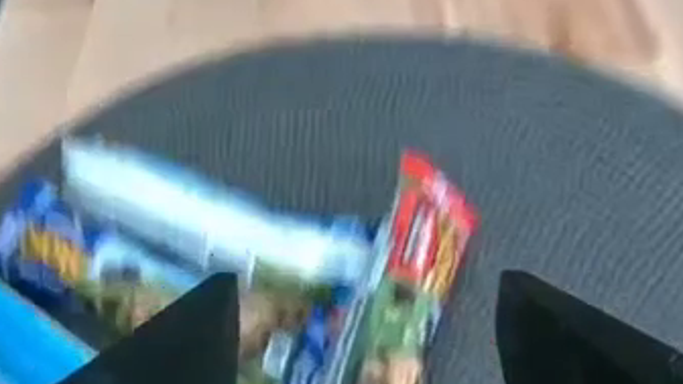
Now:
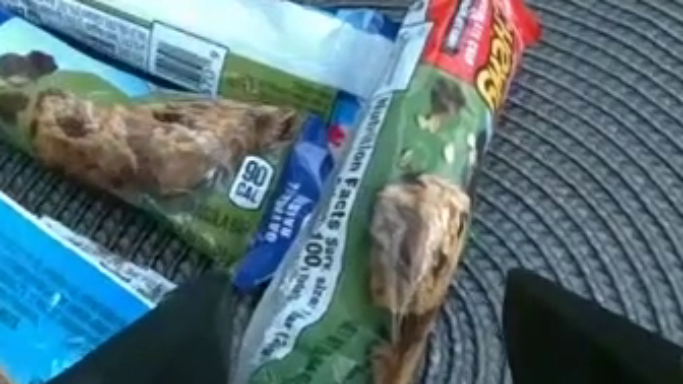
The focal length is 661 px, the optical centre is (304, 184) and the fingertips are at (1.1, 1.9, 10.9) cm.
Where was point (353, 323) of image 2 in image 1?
out of view
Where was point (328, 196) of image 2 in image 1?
[327, 366]
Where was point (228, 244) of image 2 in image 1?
out of view
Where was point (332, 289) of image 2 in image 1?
out of view
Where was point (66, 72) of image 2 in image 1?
[147, 273]
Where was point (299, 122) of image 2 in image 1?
[306, 312]
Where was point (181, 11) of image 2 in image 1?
[223, 227]
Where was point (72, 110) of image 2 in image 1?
[153, 304]
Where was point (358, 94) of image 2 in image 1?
[347, 288]
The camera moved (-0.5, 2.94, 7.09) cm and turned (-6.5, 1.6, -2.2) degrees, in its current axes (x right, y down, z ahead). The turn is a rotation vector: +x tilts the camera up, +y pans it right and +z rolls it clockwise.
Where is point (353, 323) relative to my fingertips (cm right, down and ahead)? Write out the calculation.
Match in image 1: out of view, so can't triangulate
Depth ~ 11.2 cm
Right of the camera = (x - centre x) * depth / focal length = (353 - 304) * 11.2 / 661 = 0.8 cm
Down from the camera = (y - centre y) * depth / focal length = (323 - 184) * 11.2 / 661 = 2.4 cm
Offset = (right, down, depth) - fingertips = (0.8, 2.4, 11.2) - (1.1, 1.9, 10.9) = (-0.3, 0.5, 0.3) cm
Between the fingers? yes
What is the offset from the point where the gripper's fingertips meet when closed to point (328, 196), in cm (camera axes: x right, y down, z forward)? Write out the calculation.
Match in image 1: (327, 366)
Lens distortion: small
With the camera's turn undone = (327, 366) rotated by (6.5, -1.6, 2.2) degrees = (303, 288)
Shift in y = 288 - 196 = 92 px
Pixels from centre = 288 - 184 = 104 px
Depth = (focal length * move down - pixels from centre * move ahead) / shift = (661 * 2.94 - 104 * 7.09) / 92 = (1943.34 - 737.36) / 92 = 1205.98 / 92 = 13.1 cm
Right of the camera = (x - centre x) * depth / focal length = (328 - 304) * 13.1 / 661 = 0.5 cm
Down from the camera = (y - centre y) * depth / focal length = (196 - 184) * 13.1 / 661 = 0.2 cm
Offset = (right, down, depth) - fingertips = (0.5, 0.2, 13.1) - (1.1, 1.9, 10.9) = (-0.6, -1.7, 2.2) cm
Between the fingers? no
